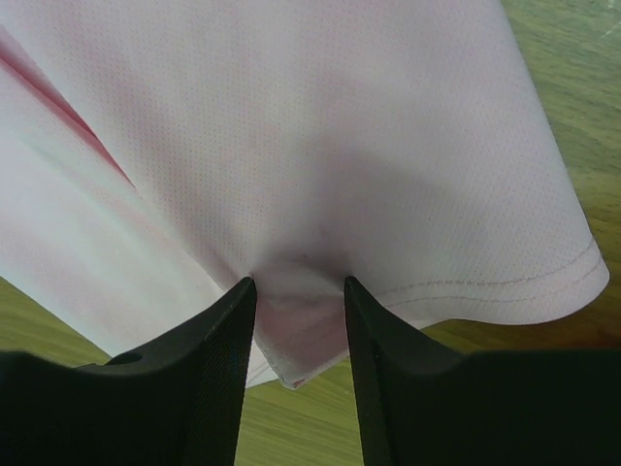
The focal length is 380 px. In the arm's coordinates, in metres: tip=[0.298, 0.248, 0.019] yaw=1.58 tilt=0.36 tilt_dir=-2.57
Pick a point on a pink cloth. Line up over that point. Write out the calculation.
Pink cloth: at (301, 320)
Spot straight below the gripper: (302, 271)
Offset right in the picture ~ 0.000 m
Offset up in the picture ~ -0.026 m
Picture right, in the arm's axes = (cos(yaw), sin(yaw)) = (cos(1.58), sin(1.58)) = (-0.009, 1.000)
Picture up, in the arm's axes = (-sin(yaw), cos(yaw)) = (-1.000, -0.009)
Move = offset right * picture right + offset up * picture up = 0.000 * (-0.009, 1.000) + (-0.026) * (-1.000, -0.009) = (0.026, 0.000) m
New position = tip + move = (0.298, 0.248) + (0.026, 0.000) = (0.324, 0.248) m
Length of the move = sqrt(0.026**2 + 0.000**2) = 0.026 m
Lined up to begin with (within 0.02 m)? 0.026 >= 0.02, so no
